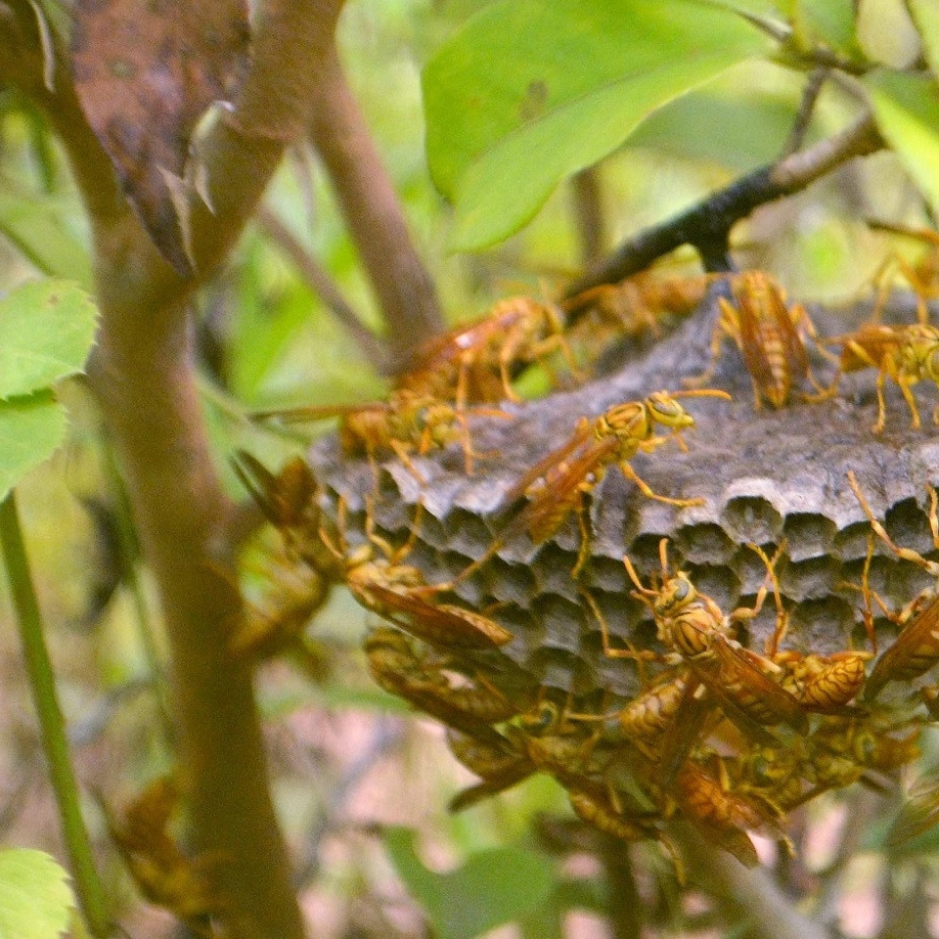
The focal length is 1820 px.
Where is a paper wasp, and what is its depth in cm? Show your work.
Location: (592, 464)
Edge pixels: (459, 575), (713, 389)
Span in pixels = sqrt((713 - 459)^2 + (575 - 389)^2) = 315 px
True span: about 3.7 cm
Depth = focal length * true span / span in pixels = 1820 * 3.7 / 315 = 21.4 cm
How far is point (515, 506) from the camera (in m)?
0.215
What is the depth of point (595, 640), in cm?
22.0
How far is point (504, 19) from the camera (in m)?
0.223
